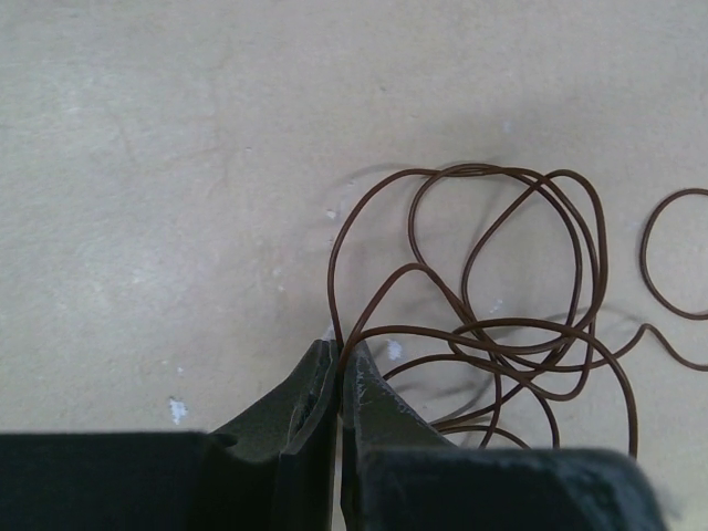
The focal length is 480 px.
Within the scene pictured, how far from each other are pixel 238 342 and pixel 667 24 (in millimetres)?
176

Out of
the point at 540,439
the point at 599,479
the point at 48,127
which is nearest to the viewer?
the point at 599,479

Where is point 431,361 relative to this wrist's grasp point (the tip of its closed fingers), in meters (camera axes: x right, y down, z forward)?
(0.029, 0.005, 0.007)

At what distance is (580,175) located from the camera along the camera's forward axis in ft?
0.510

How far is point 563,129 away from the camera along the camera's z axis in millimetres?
155

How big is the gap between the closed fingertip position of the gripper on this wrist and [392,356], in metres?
0.018

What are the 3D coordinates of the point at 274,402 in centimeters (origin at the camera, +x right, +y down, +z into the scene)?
(-1.5, 2.7, 9.3)

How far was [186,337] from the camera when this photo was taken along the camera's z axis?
0.488ft

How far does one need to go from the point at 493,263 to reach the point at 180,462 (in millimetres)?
137

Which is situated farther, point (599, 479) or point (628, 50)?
point (628, 50)

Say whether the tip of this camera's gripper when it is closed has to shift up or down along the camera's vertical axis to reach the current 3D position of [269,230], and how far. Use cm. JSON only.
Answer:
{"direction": "up", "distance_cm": 3.7}

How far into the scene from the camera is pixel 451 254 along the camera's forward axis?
0.154 m

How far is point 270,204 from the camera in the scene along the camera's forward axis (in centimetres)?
14.8

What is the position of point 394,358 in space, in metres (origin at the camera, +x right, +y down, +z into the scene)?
(0.013, 0.030, 0.155)

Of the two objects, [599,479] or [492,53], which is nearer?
[599,479]

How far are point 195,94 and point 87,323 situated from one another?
3.01 inches

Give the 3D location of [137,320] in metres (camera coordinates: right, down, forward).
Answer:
(-0.066, 0.017, 0.147)

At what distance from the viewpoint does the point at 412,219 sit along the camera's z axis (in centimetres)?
15.1

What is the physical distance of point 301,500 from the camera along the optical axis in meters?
0.057

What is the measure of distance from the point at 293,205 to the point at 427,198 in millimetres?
43

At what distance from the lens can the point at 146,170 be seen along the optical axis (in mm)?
144

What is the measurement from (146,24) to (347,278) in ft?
0.315

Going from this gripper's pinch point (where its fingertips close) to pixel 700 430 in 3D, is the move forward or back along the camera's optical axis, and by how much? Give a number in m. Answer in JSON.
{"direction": "forward", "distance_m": 0.019}

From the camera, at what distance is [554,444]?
16.1 cm

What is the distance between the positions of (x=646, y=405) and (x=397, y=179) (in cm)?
11.9

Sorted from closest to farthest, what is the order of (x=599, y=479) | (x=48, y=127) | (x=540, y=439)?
(x=599, y=479), (x=48, y=127), (x=540, y=439)

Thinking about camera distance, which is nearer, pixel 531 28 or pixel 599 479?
pixel 599 479
